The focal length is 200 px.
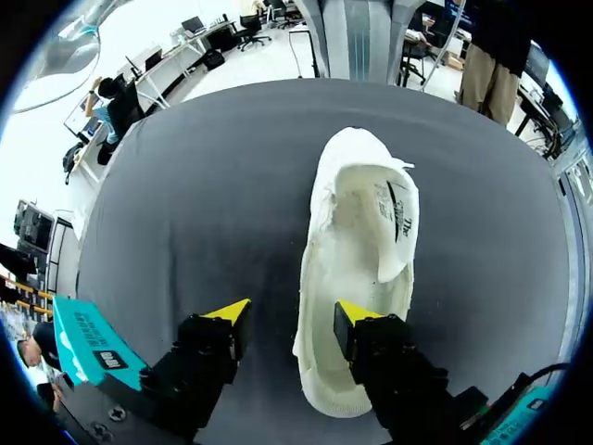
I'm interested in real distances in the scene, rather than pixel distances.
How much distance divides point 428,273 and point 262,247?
0.672 feet

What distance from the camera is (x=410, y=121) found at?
0.265 meters

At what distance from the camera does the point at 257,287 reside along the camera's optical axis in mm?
220

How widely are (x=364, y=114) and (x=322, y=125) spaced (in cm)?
8.1

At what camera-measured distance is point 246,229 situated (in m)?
0.249

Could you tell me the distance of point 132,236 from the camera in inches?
11.59

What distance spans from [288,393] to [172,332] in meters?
0.184

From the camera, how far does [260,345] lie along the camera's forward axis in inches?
7.72

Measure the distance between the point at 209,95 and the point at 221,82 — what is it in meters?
2.296

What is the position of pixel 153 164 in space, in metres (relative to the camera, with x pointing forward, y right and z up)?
(0.355, -0.333, 0.147)

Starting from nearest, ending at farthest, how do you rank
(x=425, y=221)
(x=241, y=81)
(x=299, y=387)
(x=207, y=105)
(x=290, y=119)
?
1. (x=299, y=387)
2. (x=425, y=221)
3. (x=290, y=119)
4. (x=207, y=105)
5. (x=241, y=81)

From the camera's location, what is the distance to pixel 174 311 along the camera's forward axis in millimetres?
228

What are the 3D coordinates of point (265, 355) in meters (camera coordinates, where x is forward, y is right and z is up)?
(0.191, -0.034, -0.149)

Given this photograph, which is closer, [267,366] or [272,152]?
[267,366]

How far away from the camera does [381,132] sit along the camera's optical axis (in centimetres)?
26.5

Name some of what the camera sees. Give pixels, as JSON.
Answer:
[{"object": "shoe", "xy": [366, 233]}]

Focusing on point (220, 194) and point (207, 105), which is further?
point (207, 105)

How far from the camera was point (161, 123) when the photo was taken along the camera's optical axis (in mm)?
426
